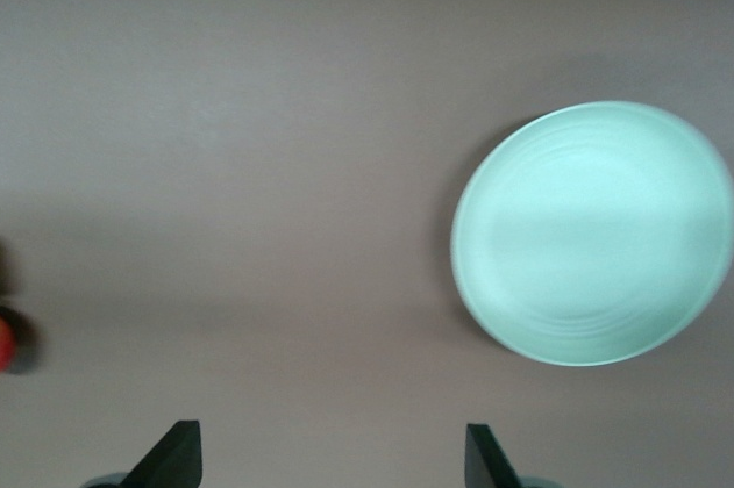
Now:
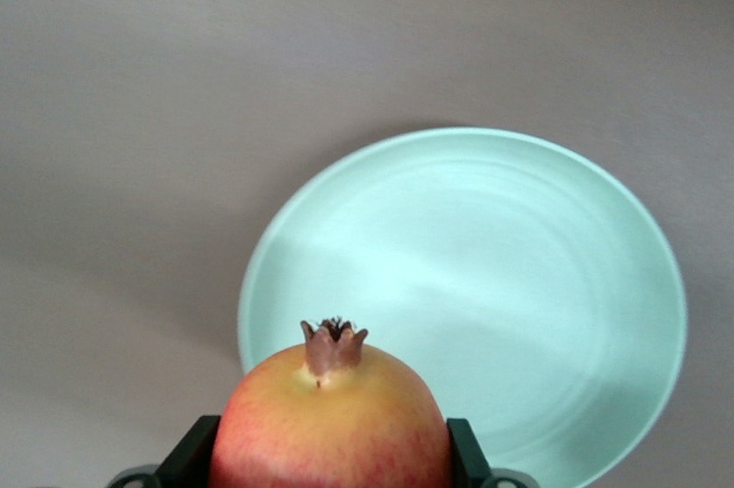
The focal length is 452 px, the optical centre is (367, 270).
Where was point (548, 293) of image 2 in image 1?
[631, 191]
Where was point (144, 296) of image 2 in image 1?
[382, 291]
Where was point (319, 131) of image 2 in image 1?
[461, 152]
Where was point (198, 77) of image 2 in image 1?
[384, 149]
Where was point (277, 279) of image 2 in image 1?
[465, 245]
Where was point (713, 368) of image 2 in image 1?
out of view
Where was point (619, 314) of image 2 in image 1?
[681, 185]
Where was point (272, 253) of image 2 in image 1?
[459, 229]
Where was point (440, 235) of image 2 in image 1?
[552, 182]
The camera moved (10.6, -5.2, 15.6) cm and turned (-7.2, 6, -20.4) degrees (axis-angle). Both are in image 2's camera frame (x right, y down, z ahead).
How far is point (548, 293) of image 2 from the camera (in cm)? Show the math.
Match in image 1: (631, 191)
Lens distortion: small
Without the rotation = (631, 191) rotated by (7.2, -6, 20.4) degrees = (595, 225)
Parallax in y = 225 - 293 = -68 px
Pixels from centre = 225 - 270 = -45 px
Depth = (focal length * move down - pixels from centre * move ahead) / parallax = (452 * (-5.2) - (-45) * 15.6) / (-68) = (-2350.4 - (-702)) / (-68) = -1648.4 / (-68) = 24.2 cm
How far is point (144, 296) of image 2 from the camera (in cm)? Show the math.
Match in image 1: (382, 291)
Lens distortion: small
Without the rotation = (382, 291) rotated by (7.2, -6, 20.4) degrees = (337, 231)
Parallax in x = 337 - 144 = 193 px
Pixels from centre = 337 - 367 = -30 px
Depth = (focal length * move right - pixels from centre * move ahead) / parallax = (452 * 10.6 - (-30) * 15.6) / 193 = (4791.2 - (-468)) / 193 = 5259.2 / 193 = 27.2 cm
